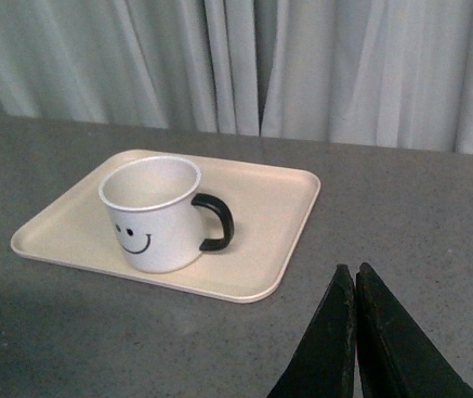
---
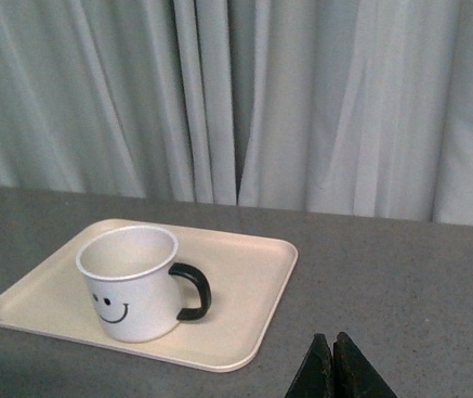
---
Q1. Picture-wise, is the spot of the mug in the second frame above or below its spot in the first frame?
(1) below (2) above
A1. 1

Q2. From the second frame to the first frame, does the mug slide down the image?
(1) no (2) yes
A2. 1

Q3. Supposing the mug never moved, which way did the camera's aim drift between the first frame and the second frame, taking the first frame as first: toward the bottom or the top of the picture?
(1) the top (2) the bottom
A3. 1

